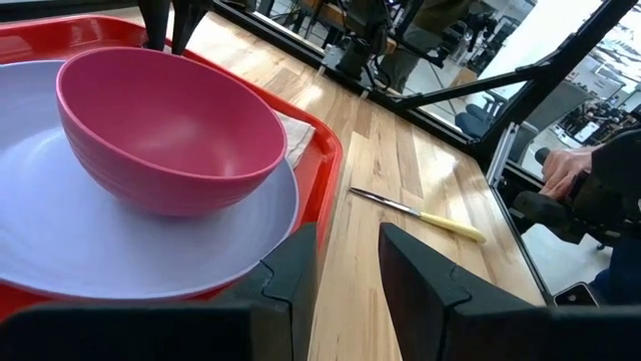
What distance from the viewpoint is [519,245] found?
0.542m

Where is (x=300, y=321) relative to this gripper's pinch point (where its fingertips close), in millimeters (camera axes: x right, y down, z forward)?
(-15, 13, -34)

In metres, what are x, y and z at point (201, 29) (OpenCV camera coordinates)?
(-0.226, -0.287, 0.601)

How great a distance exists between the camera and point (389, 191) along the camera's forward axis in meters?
0.472

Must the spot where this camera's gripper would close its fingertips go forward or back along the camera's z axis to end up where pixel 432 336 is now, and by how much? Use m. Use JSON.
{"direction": "back", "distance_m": 0.043}

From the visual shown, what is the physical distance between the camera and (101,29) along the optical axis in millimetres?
409

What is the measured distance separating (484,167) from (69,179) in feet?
2.557

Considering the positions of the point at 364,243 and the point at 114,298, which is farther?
the point at 364,243

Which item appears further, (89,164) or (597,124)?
(597,124)

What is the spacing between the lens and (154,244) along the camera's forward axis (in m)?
0.237

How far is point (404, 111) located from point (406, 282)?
727mm

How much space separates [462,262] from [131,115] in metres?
0.407

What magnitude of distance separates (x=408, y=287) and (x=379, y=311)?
237 mm

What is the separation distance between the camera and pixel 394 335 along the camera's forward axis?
28.2 cm

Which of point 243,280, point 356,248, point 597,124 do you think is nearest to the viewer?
point 243,280

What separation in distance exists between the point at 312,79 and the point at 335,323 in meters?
0.527

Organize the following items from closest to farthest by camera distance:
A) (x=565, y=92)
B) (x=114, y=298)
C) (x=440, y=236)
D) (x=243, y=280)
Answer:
(x=243, y=280) → (x=114, y=298) → (x=440, y=236) → (x=565, y=92)

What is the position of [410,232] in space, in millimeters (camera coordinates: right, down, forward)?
(113, 63, 419)

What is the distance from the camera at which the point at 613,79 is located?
417.0 centimetres

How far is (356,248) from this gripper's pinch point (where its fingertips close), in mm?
243

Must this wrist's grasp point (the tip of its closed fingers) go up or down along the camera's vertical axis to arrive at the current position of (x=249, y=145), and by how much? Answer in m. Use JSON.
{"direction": "up", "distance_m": 0.052}

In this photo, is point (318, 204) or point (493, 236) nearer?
point (318, 204)

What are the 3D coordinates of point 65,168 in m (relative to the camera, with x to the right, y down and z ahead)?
(-0.200, -0.011, 0.249)

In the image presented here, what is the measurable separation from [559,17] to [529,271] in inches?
179.65

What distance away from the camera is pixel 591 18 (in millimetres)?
605

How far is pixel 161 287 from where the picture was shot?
0.215m

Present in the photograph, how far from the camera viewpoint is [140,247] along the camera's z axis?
23.0cm
